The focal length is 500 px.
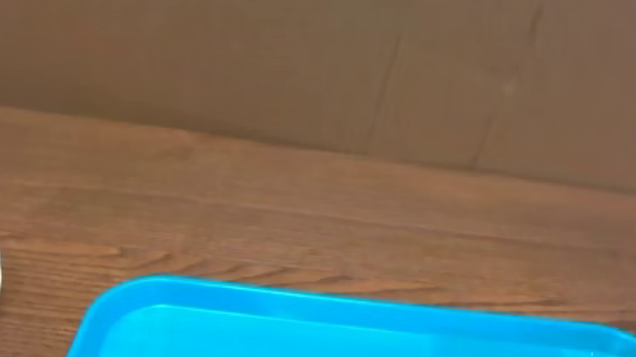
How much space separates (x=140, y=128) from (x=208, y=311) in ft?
1.051

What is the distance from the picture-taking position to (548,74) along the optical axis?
0.611 metres

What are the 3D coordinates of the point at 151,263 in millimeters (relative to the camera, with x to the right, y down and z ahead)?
(-127, 65, 369)

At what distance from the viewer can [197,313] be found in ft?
1.082

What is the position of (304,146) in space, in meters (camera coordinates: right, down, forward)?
(-0.019, -0.039, 0.636)

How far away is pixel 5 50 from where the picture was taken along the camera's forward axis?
55.9 cm

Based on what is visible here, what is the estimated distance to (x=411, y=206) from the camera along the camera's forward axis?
0.538m

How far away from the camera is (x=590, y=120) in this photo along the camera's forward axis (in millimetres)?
647

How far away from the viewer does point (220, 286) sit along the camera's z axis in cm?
33.6

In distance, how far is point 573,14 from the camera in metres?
0.577

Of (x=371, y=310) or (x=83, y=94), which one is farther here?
(x=83, y=94)

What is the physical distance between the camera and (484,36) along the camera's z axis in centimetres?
58.1

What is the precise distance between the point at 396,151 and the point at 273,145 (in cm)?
15.7

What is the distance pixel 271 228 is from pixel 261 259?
5.0 centimetres

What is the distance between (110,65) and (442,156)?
0.422m

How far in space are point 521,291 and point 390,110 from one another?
0.269m

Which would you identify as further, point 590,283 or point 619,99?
point 619,99

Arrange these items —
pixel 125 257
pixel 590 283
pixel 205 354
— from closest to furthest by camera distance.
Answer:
pixel 205 354, pixel 125 257, pixel 590 283

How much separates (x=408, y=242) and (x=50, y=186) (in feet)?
1.092

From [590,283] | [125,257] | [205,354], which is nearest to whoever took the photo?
[205,354]

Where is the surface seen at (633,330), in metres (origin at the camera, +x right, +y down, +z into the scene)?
(0.255, 0.124, 0.420)

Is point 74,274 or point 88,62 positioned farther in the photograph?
point 88,62

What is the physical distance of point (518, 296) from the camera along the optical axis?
42.9cm
